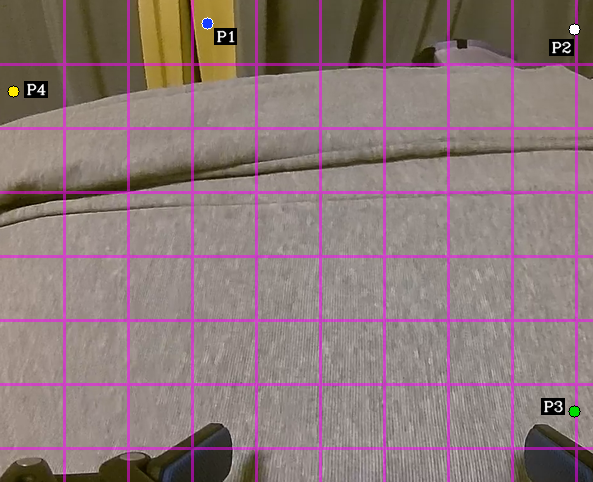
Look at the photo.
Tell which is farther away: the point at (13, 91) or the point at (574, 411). The point at (13, 91)
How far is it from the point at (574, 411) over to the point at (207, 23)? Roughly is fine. 114 cm
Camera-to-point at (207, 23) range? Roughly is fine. 106 cm
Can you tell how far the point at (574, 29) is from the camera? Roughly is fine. 116 cm
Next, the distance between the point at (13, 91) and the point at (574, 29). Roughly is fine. 158 cm
